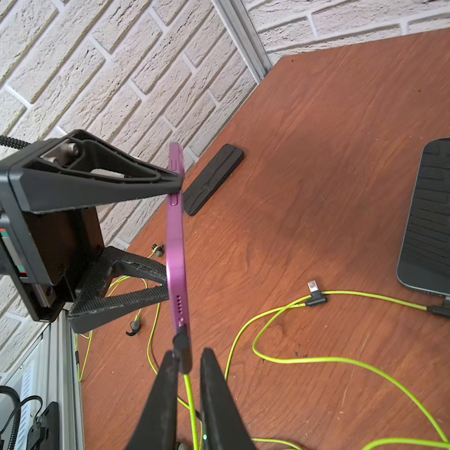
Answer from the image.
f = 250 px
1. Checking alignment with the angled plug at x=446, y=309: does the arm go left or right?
Should be right.
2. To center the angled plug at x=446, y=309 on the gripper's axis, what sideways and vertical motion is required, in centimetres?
It's 18.2cm to the right and 4.6cm down.
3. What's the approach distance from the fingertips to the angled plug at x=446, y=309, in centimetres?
I'd say 7.4cm.
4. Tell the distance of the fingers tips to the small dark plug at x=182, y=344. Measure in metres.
Roughly 0.010m.
